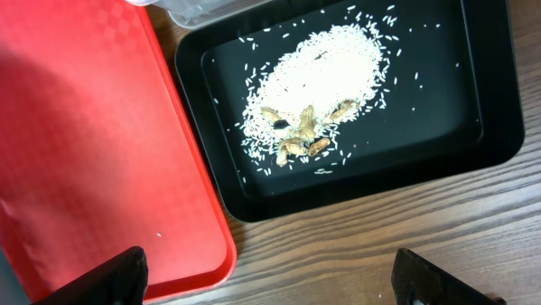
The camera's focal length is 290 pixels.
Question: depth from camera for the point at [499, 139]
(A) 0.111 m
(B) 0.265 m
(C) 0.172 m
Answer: B

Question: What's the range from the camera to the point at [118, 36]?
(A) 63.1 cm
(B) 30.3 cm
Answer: B

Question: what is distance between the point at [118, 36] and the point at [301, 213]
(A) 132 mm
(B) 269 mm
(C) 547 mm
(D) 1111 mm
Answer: B

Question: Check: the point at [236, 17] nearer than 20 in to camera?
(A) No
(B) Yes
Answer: B

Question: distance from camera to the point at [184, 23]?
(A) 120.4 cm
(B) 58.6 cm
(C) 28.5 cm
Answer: C

